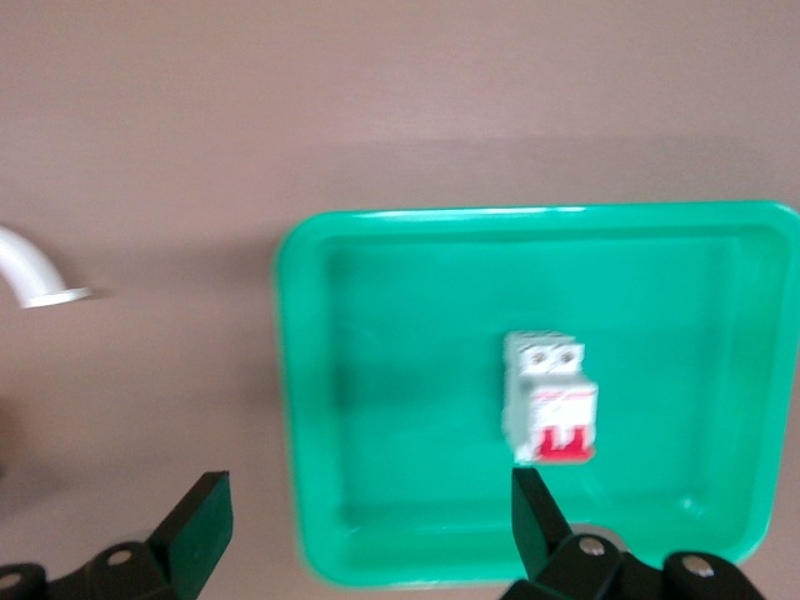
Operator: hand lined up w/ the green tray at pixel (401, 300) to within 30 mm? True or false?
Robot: false
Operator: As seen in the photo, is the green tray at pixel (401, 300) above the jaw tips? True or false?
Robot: true
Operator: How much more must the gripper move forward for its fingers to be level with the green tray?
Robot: 165 mm
